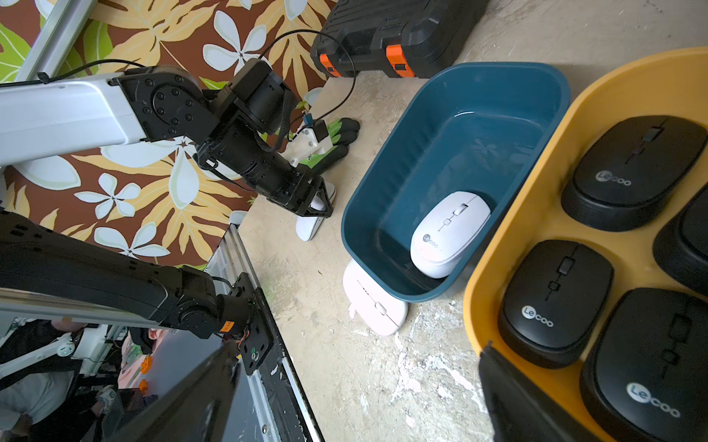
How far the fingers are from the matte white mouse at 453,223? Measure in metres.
0.205 m

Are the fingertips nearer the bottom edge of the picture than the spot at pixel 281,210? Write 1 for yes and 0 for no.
1

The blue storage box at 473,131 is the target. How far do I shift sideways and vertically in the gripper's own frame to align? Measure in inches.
6.0 in right, 1.6 in up

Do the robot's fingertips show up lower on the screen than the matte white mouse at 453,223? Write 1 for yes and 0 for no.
1

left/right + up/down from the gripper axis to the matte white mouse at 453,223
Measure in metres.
0.106 m right, 0.033 m down

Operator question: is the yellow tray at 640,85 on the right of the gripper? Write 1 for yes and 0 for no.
1

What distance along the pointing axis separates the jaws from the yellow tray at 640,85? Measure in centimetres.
15.2 cm

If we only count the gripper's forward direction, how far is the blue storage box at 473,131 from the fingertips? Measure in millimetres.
268 mm

